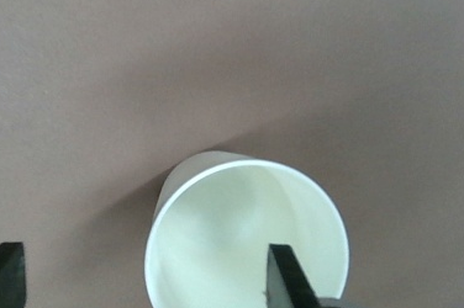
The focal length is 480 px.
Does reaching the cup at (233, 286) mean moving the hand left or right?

Right.

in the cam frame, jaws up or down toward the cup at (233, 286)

Down.

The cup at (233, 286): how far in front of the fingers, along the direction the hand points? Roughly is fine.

2 in.

